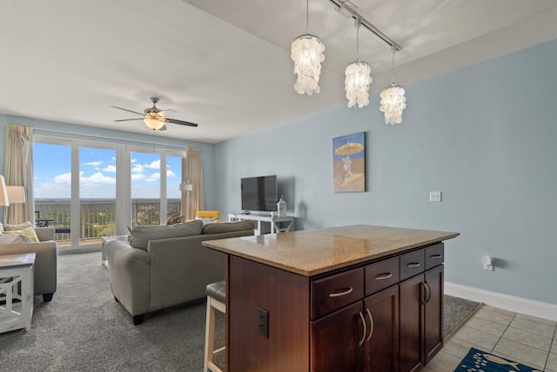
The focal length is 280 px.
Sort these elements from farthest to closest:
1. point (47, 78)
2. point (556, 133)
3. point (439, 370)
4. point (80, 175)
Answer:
point (80, 175), point (47, 78), point (556, 133), point (439, 370)

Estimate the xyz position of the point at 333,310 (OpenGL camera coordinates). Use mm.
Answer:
(217, -491, -1054)

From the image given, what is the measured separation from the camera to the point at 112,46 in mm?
2702

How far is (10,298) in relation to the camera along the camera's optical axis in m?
2.31

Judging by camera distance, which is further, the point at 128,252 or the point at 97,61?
the point at 97,61

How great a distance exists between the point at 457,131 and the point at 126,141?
6.20 m

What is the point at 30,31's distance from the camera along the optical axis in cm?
249

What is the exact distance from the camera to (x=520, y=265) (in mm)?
2543

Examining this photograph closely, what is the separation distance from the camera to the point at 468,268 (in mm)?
2892

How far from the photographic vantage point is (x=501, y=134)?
107 inches

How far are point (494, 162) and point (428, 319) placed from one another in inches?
79.0

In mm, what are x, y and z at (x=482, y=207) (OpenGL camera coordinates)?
(2155, -233, -2814)

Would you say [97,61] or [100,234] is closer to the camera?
[97,61]

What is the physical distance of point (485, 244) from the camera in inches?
109

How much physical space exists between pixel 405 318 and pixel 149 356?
1.72m

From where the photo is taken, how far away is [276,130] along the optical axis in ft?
18.4

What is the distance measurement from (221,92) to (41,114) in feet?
11.4

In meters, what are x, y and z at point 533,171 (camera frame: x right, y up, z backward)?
(2.40, 0.14, -2.50)

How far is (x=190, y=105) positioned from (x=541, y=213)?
4556mm

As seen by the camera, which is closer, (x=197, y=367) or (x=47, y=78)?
(x=197, y=367)

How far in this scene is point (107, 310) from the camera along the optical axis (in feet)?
8.97

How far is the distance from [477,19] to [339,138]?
2.32 meters

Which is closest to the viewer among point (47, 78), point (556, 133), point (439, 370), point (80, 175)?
point (439, 370)
